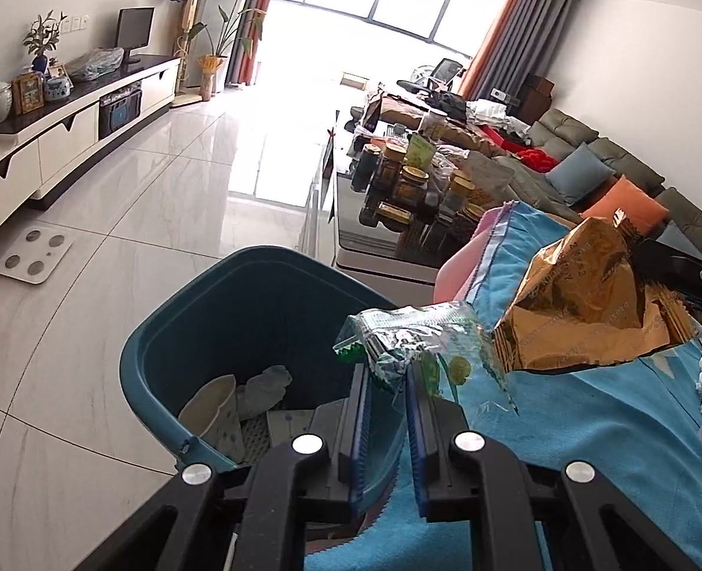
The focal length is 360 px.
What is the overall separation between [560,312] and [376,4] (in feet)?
16.848

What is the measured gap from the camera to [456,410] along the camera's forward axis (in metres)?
0.091

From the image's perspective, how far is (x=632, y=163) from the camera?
170.1 cm

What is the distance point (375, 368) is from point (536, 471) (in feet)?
0.210

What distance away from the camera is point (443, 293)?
545mm

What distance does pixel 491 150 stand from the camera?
223.4cm

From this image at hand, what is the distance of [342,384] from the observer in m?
0.362

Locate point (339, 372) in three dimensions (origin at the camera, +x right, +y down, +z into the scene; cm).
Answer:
(-1.3, 8.8, 35.8)

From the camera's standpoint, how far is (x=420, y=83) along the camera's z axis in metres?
3.582

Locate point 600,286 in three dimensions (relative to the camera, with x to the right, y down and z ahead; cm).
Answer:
(11.8, 0.1, 14.2)

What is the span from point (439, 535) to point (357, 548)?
42 millimetres

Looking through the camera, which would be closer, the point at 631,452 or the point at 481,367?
the point at 481,367

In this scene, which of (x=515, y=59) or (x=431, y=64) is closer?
(x=515, y=59)

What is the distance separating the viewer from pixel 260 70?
349.7cm

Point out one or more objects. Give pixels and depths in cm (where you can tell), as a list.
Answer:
- gold-brown snack wrapper [576, 302]: 14.0 cm
- blue trash bin [159, 337]: 23.0 cm
- blue cloth [619, 436]: 18.6 cm
- paper cup [215, 414]: 31.8 cm
- sofa [629, 165]: 171.1 cm
- white TV cabinet [59, 137]

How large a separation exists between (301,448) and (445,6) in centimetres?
534.2

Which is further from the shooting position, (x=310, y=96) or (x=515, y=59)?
(x=310, y=96)

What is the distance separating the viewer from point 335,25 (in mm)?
3844
